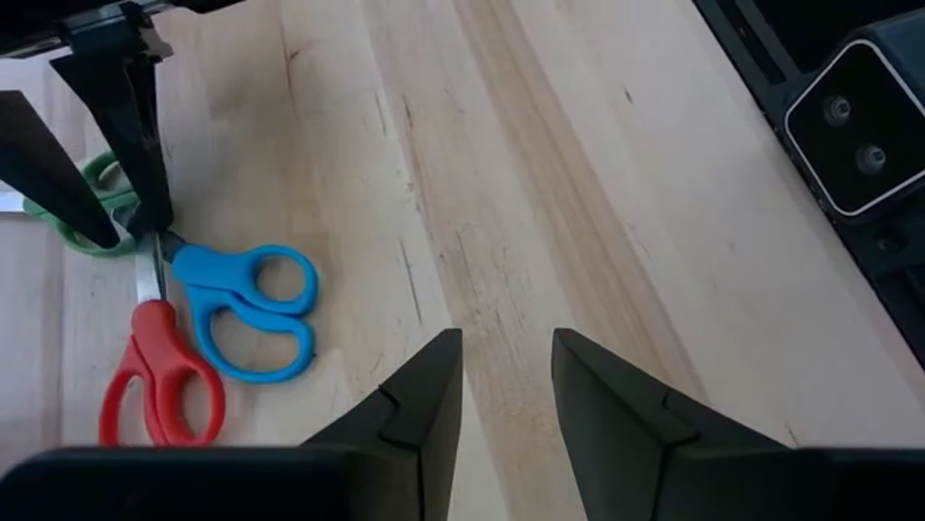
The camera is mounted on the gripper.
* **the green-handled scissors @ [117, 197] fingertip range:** 22.4 cm
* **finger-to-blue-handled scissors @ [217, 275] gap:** 14.6 cm
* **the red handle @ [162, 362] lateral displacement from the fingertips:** 13.4 cm to the left
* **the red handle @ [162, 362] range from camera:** 18.9 cm
